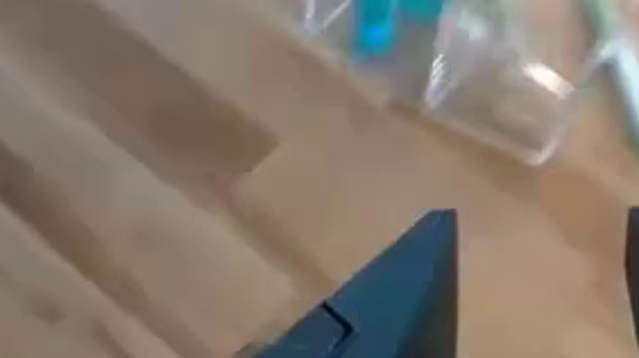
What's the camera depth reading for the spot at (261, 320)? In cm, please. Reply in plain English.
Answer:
It's roughly 28cm from the lens.
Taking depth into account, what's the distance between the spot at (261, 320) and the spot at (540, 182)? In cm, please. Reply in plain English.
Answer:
That's roughly 13cm.
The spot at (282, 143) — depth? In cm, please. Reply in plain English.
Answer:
That's 32cm.
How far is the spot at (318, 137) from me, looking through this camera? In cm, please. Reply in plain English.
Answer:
That's 32cm.
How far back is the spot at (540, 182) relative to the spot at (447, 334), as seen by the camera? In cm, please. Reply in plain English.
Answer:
22cm more distance.
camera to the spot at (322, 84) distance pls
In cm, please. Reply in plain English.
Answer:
Depth: 33cm.
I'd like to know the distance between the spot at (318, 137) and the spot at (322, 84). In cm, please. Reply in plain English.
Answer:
3cm
